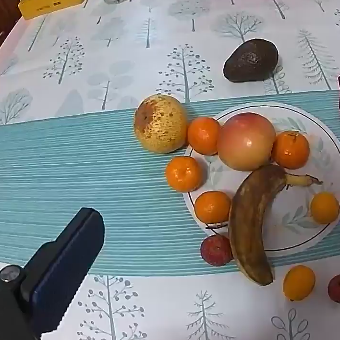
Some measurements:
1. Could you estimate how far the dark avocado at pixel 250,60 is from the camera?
366 mm
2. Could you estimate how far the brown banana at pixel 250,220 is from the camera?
275 mm
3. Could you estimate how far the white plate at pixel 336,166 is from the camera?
317 mm
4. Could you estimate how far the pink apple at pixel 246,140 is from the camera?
298 mm
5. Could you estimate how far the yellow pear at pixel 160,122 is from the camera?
331 mm
